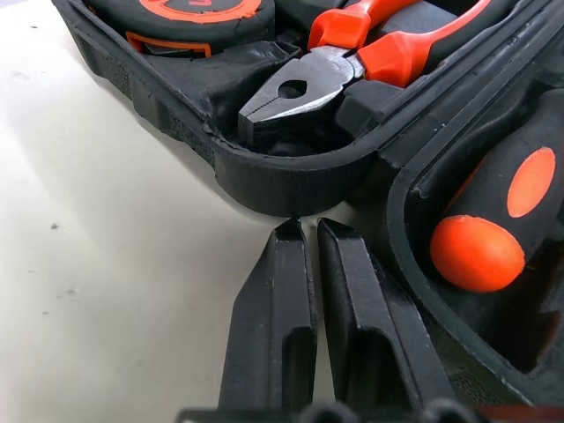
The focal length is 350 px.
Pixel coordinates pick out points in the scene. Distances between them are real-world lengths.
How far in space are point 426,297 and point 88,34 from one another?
12.2cm

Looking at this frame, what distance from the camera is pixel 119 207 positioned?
10.5cm

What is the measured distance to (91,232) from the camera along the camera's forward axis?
10.0 cm

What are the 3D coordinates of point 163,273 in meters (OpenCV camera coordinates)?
(-0.032, 0.017, 0.094)

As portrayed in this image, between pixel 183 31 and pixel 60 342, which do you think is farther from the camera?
pixel 183 31

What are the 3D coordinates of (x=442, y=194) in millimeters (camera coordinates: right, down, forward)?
(43, -5, 92)

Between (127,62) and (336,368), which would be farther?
(127,62)

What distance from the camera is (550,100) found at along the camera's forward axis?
10.8 cm

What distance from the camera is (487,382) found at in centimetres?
6.4

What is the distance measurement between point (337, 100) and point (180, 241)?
0.061 m

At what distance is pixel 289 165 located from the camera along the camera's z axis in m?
0.083

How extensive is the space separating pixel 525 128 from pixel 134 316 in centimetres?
12.2

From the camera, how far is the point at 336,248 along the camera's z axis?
0.080m

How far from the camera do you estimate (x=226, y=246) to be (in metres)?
0.100

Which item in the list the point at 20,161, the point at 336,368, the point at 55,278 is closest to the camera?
the point at 336,368

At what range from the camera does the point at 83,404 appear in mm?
76

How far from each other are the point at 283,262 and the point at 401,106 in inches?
2.17

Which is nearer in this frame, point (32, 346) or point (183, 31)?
point (32, 346)

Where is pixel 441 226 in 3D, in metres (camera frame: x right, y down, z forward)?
(0.040, 0.004, 0.087)

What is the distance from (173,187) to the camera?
0.110 meters

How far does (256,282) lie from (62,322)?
0.174ft

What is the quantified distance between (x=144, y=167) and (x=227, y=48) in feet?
0.157

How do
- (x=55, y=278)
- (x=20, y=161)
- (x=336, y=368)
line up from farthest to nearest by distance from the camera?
(x=20, y=161)
(x=55, y=278)
(x=336, y=368)
